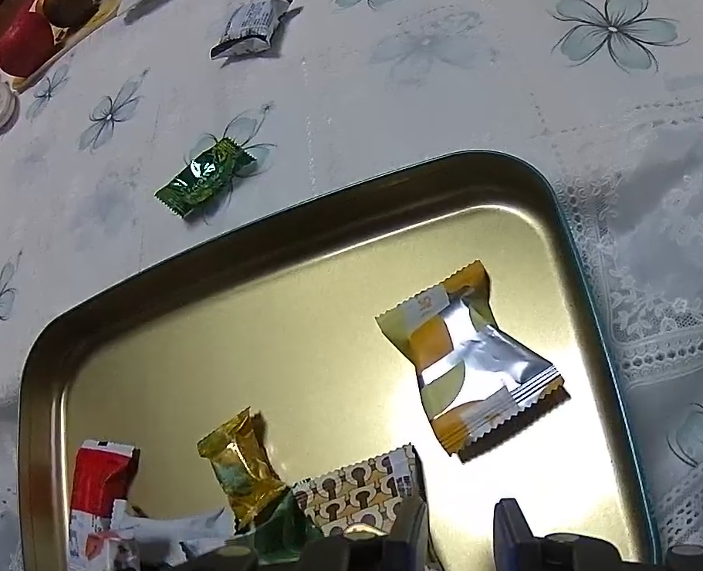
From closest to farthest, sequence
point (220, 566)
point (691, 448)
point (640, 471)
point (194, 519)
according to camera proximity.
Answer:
point (220, 566)
point (640, 471)
point (691, 448)
point (194, 519)

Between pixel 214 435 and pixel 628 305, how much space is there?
19.8 centimetres

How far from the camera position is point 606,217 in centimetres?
25.3

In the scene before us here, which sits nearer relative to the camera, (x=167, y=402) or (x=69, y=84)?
(x=167, y=402)

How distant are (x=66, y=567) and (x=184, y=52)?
397 millimetres

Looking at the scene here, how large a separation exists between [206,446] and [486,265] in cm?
15.3

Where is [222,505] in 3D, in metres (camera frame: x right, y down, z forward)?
(-0.064, 0.100, 0.255)

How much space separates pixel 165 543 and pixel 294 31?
346mm

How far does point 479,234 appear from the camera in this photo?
25.8cm

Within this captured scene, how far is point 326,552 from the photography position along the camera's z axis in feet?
0.291

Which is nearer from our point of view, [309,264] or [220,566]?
[220,566]

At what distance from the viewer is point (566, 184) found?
0.258 metres

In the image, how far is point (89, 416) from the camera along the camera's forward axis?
315mm

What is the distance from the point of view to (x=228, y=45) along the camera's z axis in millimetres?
396

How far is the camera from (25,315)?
1.311 feet

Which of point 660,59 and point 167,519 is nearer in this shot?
point 167,519

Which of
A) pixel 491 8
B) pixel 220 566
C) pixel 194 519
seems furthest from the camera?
pixel 491 8

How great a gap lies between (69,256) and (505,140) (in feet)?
1.038

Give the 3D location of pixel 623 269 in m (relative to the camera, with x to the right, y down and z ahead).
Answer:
(0.122, -0.010, 0.242)

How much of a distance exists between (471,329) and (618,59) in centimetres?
18.3

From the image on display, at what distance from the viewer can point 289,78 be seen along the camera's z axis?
0.375 metres

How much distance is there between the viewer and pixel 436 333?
0.746 feet

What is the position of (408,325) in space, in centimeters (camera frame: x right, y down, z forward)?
(2.4, 1.7, 24.6)
